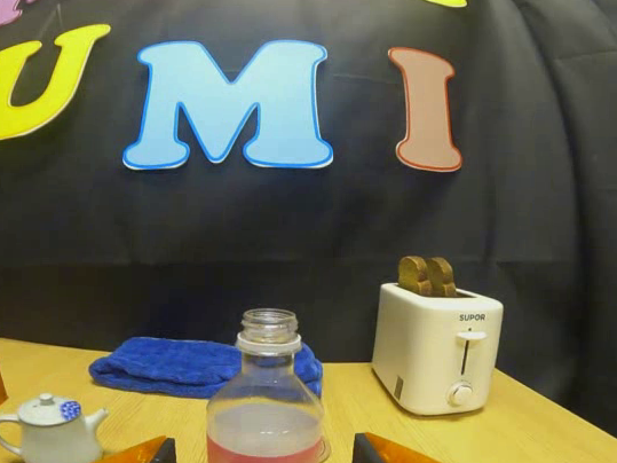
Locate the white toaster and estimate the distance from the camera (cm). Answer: [437, 345], 38 cm
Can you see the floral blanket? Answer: No.
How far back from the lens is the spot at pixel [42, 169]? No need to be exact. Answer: 53 cm.
